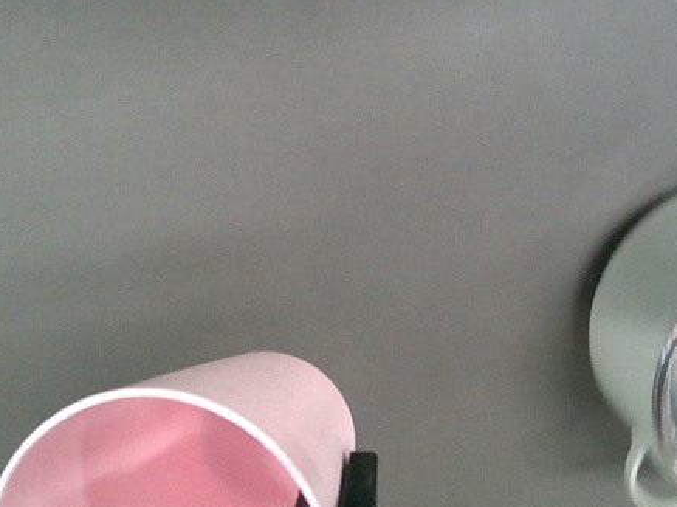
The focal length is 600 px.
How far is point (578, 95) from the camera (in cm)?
46.2
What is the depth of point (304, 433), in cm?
13.6
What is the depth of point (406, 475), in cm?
56.9
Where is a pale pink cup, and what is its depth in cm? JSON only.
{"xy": [205, 451], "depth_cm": 20.2}
